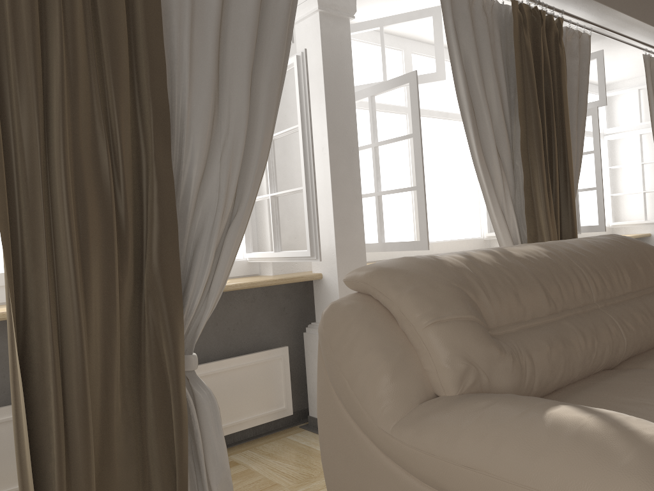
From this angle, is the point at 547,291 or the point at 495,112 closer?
the point at 547,291

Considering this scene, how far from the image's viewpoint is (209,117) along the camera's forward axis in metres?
1.95

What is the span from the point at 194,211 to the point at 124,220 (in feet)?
0.96

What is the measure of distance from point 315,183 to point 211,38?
0.74 meters

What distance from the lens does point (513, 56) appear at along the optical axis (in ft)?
10.5

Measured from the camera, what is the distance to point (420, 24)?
3639 mm

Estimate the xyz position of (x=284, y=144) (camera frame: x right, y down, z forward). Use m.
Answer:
(-0.23, -0.55, 3.05)

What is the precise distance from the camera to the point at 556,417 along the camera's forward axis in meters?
1.21

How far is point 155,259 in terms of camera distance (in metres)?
1.76

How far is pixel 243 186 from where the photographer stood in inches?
82.1

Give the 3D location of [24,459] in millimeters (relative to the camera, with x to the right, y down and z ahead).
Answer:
(-825, 583, 1545)

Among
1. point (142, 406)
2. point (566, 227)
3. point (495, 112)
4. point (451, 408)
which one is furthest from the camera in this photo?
point (566, 227)

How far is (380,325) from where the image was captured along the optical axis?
1.61 meters

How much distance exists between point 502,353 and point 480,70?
6.09 ft

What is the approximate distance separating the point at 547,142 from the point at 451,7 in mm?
1006

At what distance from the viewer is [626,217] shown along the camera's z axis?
18.4ft

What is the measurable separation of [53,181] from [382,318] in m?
1.01

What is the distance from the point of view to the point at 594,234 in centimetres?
546

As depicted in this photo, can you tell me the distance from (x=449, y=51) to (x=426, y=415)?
79.6 inches

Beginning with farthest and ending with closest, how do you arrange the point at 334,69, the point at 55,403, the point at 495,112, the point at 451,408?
the point at 495,112 → the point at 334,69 → the point at 55,403 → the point at 451,408

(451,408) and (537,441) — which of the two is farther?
(451,408)

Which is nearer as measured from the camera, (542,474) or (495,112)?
(542,474)

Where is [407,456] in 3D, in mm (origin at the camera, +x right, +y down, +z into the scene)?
(198, 515, 1387)
